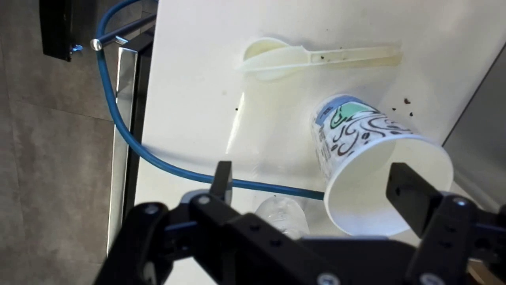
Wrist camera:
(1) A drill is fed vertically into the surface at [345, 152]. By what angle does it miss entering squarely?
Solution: around 81°
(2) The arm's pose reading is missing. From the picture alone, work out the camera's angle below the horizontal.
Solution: around 60°
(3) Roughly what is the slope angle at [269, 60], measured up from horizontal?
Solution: around 3°
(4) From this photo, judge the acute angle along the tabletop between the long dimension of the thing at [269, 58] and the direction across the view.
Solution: around 1°
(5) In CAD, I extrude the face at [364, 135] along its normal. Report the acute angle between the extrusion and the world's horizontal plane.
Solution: around 7°
